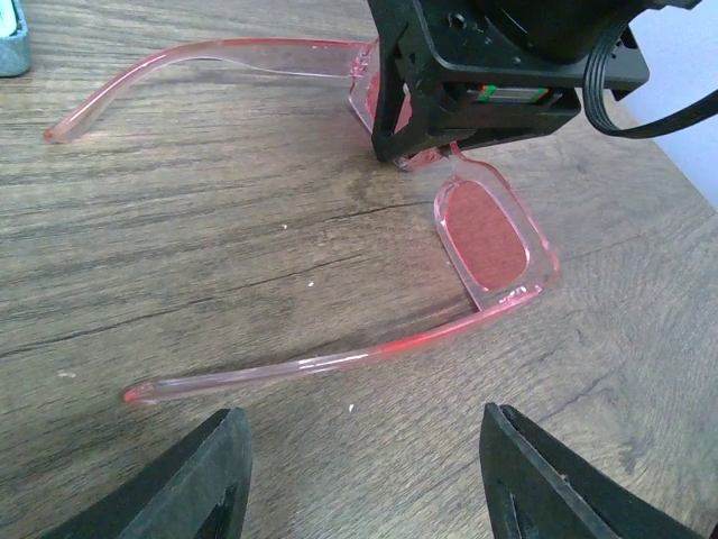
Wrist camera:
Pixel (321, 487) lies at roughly 13.5 centimetres from the camera.
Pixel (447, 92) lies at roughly 13.5 centimetres from the camera.
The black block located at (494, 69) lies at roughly 12.9 centimetres from the camera.
